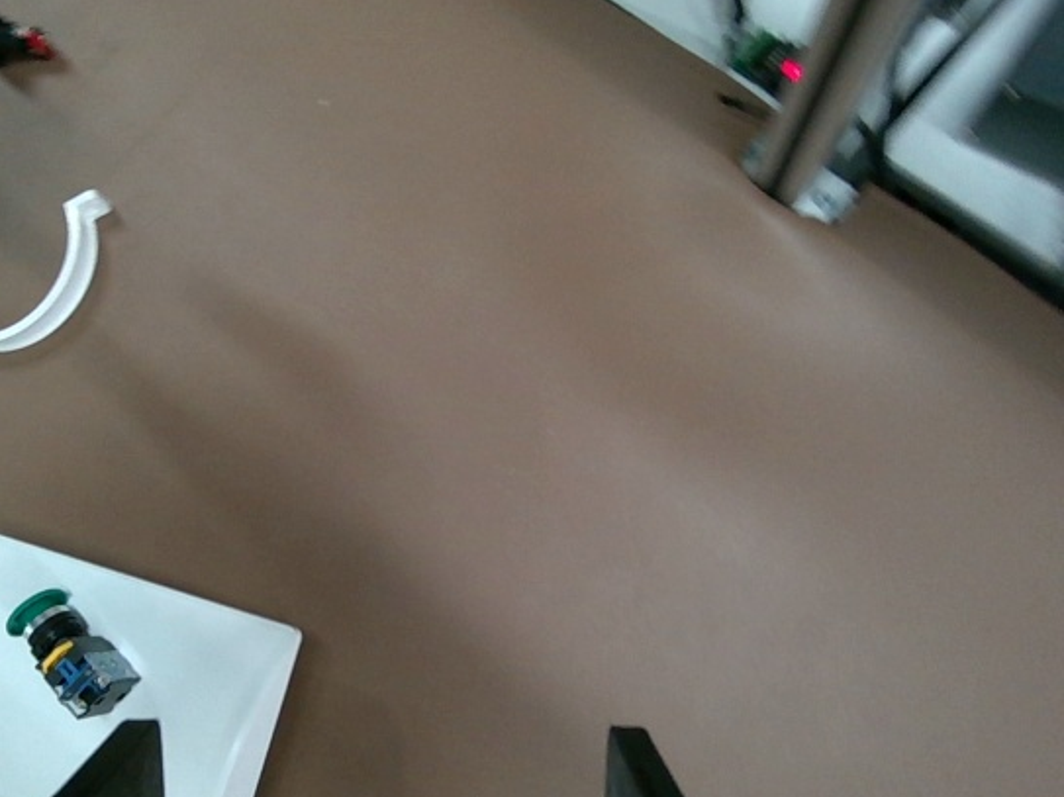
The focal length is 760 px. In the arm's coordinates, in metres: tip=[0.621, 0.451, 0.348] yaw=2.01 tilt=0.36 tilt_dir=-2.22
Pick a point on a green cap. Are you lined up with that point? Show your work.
Green cap: pixel (42, 602)
Where the gripper would land: (514, 660)
Gap right in the image ≈ -0.277 m
Gap up in the image ≈ 0.042 m
Image right, in the arm's axes = (cos(yaw), sin(yaw)) = (cos(2.01), sin(2.01)) = (-0.425, 0.905)
Image up, in the arm's axes = (-sin(yaw), cos(yaw)) = (-0.905, -0.425)
Move = gap right * image right + gap up * image up = -0.277 * (-0.425, 0.905) + 0.042 * (-0.905, -0.425) = (0.080, -0.269) m
New position = tip + move = (0.621, 0.451) + (0.080, -0.269) = (0.701, 0.182) m
Distance to move = sqrt(0.080^2 + (-0.269)^2) = 0.281 m
Lined up (within 0.02 m)? 0.281 >= 0.02, so no
